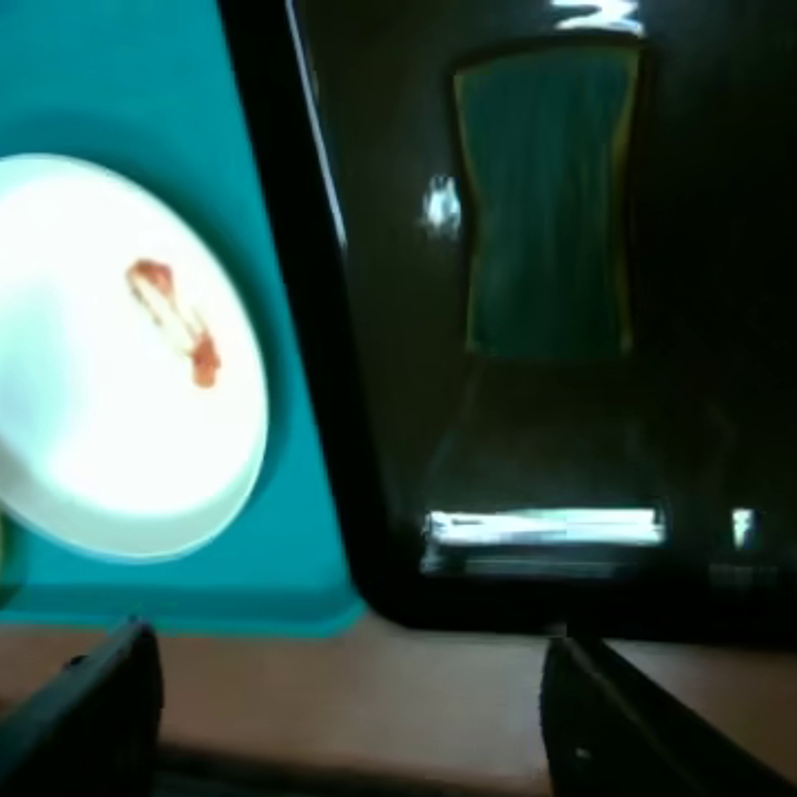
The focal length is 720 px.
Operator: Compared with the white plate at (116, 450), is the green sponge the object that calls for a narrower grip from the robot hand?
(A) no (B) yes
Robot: (B)
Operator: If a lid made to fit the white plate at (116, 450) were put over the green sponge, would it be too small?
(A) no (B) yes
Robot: (A)
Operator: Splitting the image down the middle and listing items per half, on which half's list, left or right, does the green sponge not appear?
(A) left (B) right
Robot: (A)
